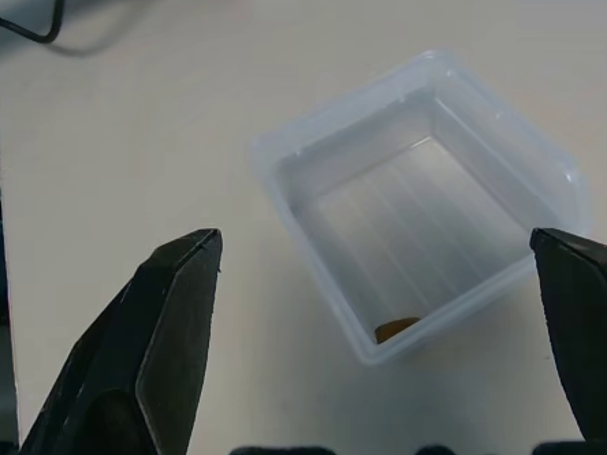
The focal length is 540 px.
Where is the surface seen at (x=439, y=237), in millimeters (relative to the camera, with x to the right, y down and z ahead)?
(62, 4, 242)

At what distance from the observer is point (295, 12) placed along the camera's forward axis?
37.3 centimetres

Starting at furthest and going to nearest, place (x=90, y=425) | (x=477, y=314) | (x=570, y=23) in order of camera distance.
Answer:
(x=570, y=23), (x=477, y=314), (x=90, y=425)

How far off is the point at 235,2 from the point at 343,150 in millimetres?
194

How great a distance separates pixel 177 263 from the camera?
102mm

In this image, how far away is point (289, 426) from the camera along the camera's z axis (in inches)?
8.16

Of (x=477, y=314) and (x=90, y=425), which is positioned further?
(x=477, y=314)

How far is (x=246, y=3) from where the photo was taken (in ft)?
1.30

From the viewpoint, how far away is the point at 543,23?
0.31m

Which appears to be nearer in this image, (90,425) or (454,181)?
(90,425)

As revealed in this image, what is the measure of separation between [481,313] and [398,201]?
7.0 cm

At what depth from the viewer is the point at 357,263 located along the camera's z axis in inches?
9.58

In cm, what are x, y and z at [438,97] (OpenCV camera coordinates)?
(6.9, -6.7, 27.0)

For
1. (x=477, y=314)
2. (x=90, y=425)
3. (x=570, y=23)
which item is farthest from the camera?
(x=570, y=23)

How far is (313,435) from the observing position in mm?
204

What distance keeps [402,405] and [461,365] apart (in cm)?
2.8

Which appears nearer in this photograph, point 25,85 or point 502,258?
point 502,258

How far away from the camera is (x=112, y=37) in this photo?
408mm

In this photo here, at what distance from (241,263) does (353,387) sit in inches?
3.22

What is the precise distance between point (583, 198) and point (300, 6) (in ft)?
0.79

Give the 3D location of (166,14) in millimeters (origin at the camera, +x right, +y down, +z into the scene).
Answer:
(-105, -163, 411)

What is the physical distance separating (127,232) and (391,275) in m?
0.14

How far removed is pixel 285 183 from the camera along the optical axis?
0.27 metres
